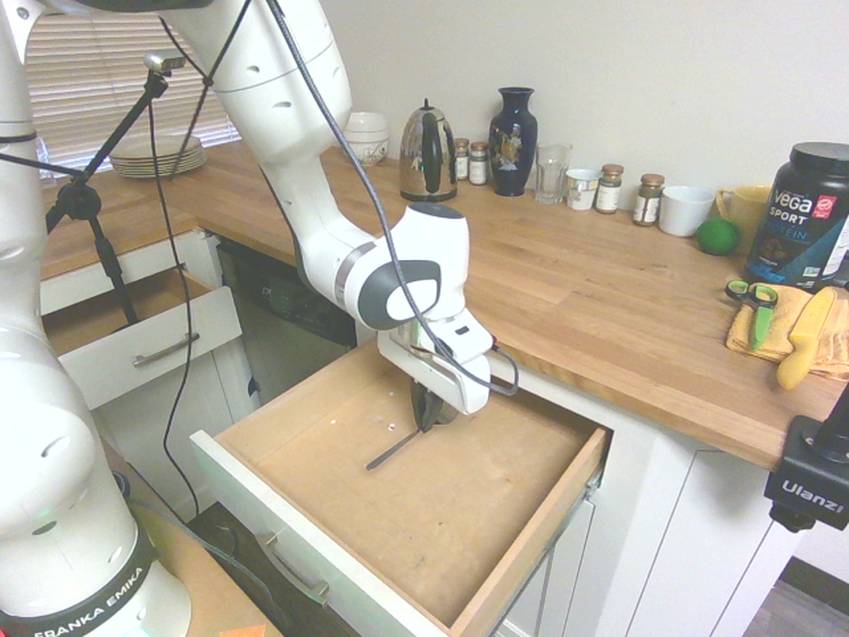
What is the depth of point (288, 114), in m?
0.417
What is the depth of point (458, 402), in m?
0.684
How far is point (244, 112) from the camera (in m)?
0.422
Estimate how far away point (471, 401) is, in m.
0.661
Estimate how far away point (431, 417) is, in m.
0.764
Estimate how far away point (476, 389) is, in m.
0.659
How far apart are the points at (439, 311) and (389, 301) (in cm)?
10.1
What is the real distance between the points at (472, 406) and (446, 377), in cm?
5.3
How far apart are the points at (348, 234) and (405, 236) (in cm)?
7.9
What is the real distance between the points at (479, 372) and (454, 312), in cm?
8.2
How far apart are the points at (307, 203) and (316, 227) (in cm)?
3.6
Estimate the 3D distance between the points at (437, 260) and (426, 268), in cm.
2.6
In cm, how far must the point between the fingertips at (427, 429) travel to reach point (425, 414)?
3.9
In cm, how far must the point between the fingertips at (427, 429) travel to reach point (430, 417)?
4.2
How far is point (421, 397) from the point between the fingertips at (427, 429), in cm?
6.5
